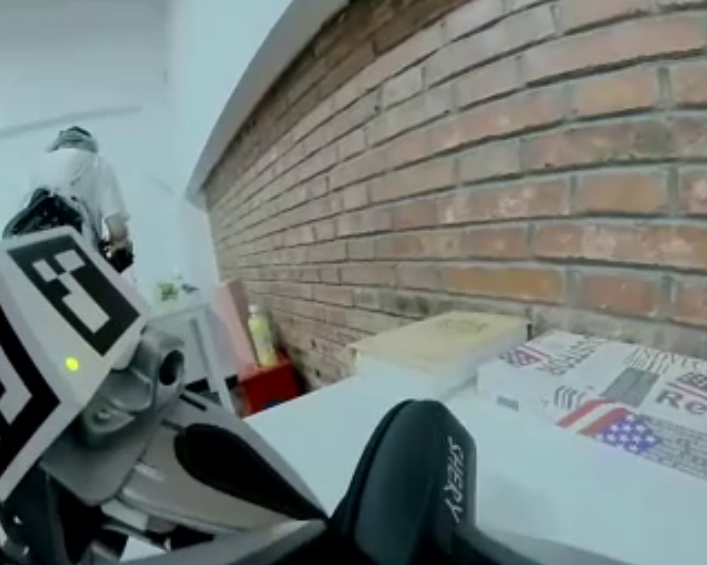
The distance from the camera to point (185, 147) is 187.0 cm.
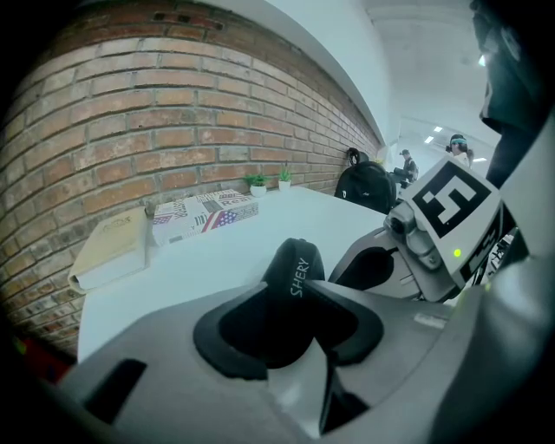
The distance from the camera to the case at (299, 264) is 12.9 cm.
